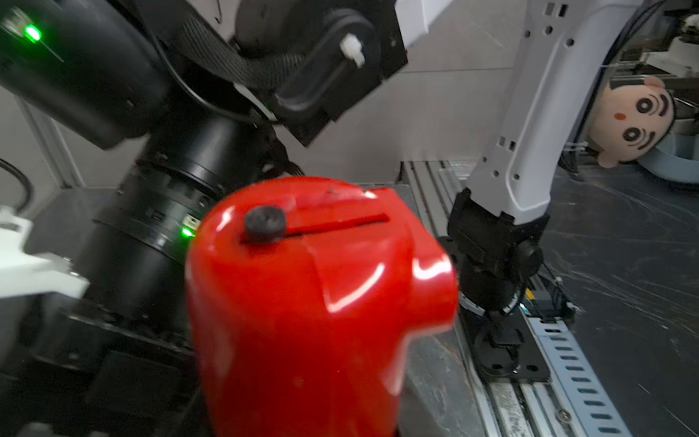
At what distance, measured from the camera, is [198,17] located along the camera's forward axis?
12.1cm

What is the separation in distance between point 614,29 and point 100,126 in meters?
0.321

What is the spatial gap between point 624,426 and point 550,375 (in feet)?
0.204

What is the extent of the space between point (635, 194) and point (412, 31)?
655 millimetres

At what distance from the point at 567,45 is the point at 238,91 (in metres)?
0.244

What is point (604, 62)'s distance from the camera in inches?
10.78

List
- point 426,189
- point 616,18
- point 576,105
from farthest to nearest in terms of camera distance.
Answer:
point 426,189 → point 576,105 → point 616,18

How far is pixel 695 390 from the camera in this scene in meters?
0.405

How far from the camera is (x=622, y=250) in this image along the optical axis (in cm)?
54.8

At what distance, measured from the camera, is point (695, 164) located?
634mm

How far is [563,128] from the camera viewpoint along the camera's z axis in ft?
0.976

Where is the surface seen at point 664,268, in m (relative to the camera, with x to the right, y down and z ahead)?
(0.413, 0.058, 0.524)

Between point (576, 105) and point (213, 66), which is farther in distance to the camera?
point (576, 105)

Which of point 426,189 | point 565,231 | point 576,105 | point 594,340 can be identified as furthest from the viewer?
point 426,189

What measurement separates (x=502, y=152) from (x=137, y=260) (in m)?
0.302

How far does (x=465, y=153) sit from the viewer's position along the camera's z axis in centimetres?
72.5

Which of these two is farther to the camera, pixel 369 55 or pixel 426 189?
pixel 426 189

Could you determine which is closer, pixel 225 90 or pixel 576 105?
pixel 225 90

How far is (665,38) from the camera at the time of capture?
3.407ft

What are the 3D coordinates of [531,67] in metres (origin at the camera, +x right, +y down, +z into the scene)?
(0.142, -0.113, 0.281)

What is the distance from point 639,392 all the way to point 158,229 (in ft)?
1.559

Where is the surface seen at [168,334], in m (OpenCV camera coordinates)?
(-0.075, 0.044, 0.138)

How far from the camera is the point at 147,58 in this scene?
117 mm
